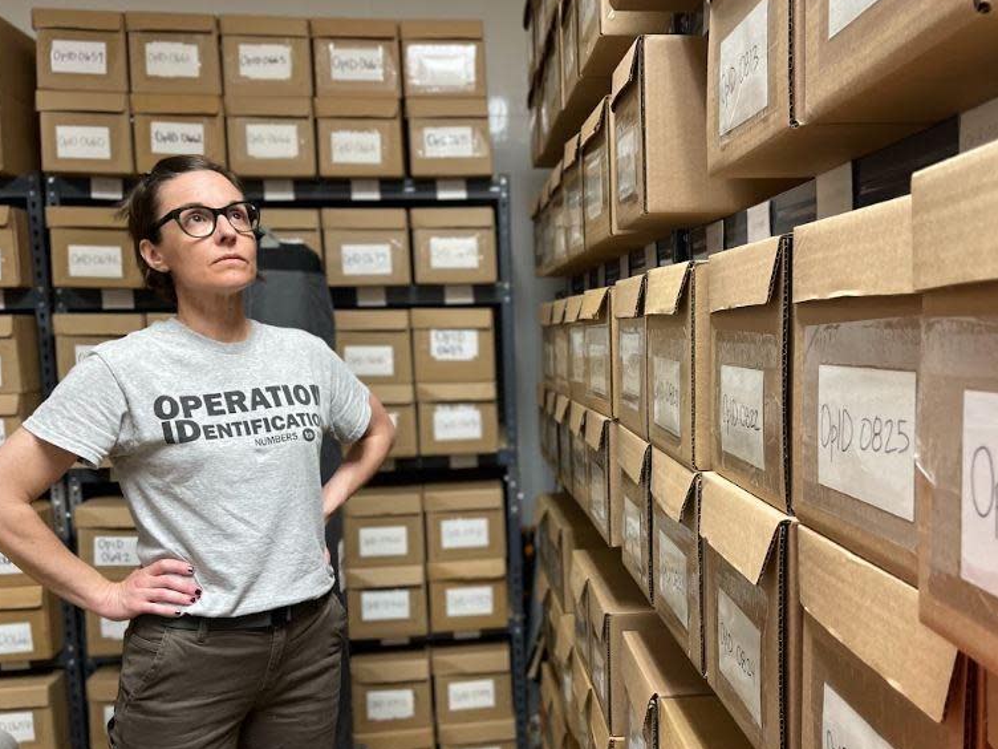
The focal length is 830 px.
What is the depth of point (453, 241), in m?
2.396
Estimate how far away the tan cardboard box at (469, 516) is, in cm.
243.9
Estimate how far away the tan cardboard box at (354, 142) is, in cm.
231.2
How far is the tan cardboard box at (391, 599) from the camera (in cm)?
241.2
